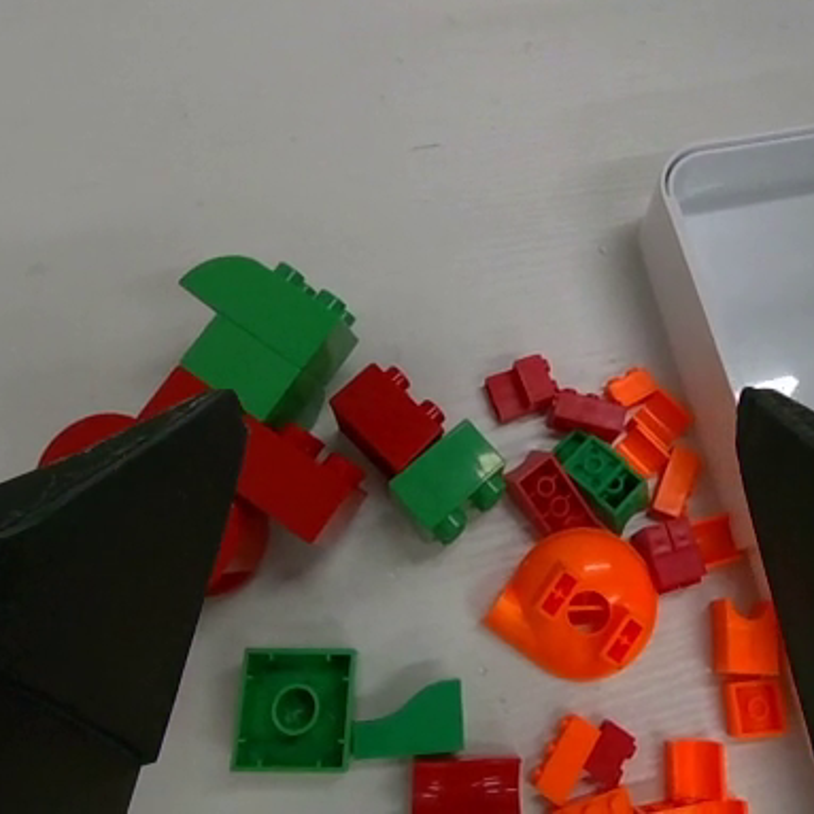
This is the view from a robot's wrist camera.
what's the side-to-side gap from the fingers to the small green square brick located at x=294, y=723
Measure in cm. Reply in plain English. -> Roughly 6 cm to the left for the small green square brick located at x=294, y=723.
In this picture, the green lego located at x=455, y=472 is left of the gripper or right? Reply in plain English. -> I'm going with left.
1.8 cm forward along the gripper axis — would that still leave it short of the green lego located at x=455, y=472? Yes or no? -> Yes.
